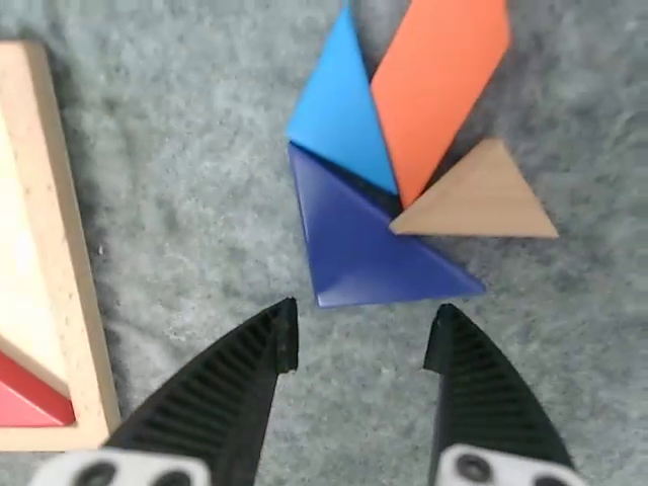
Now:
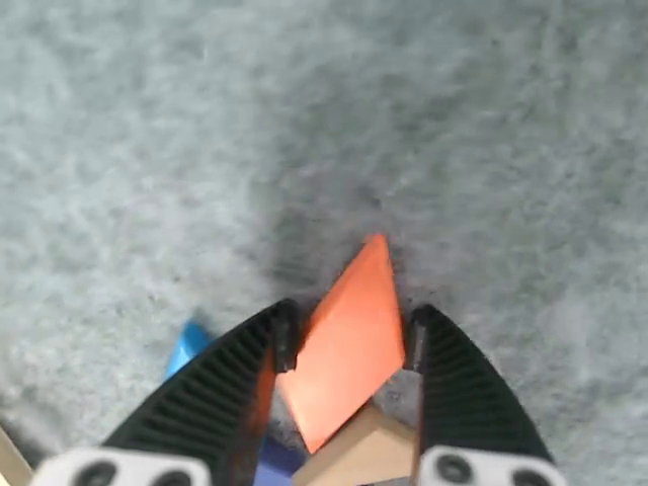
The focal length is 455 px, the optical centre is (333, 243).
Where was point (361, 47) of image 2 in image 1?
out of view
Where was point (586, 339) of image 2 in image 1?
out of view
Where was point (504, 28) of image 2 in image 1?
out of view
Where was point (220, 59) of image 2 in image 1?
out of view
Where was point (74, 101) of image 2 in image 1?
out of view
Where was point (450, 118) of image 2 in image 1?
out of view
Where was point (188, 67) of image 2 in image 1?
out of view
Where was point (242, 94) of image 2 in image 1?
out of view
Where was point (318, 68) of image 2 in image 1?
out of view
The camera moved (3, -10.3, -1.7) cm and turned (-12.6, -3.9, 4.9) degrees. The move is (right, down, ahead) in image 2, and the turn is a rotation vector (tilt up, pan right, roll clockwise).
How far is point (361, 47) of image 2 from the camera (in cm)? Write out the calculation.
Match in image 1: out of view, so can't triangulate
Depth by eye ~ 8.4 cm
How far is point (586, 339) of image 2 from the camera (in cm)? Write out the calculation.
Match in image 1: out of view, so can't triangulate
Depth by eye ~ 11.6 cm
